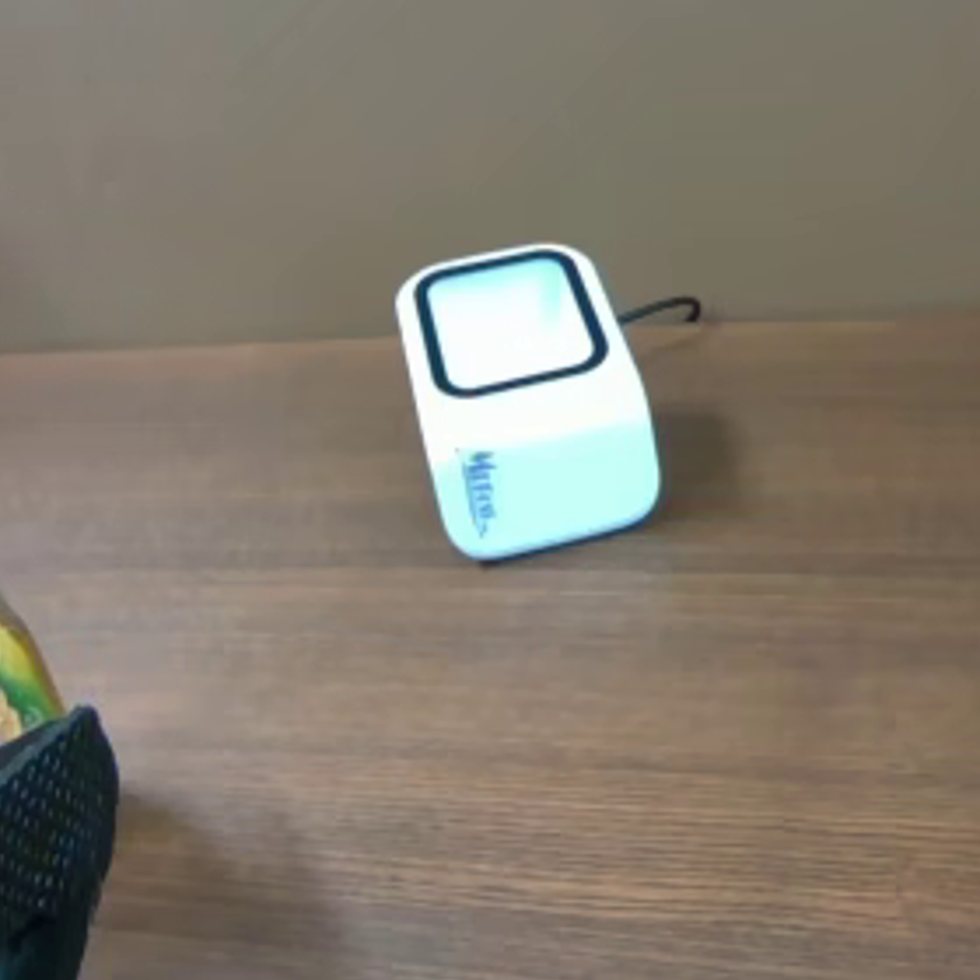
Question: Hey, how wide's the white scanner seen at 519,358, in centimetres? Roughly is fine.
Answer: About 9 cm, judging by the image.

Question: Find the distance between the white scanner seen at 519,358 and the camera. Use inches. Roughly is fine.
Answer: Roughly 18 in from the viewpoint.

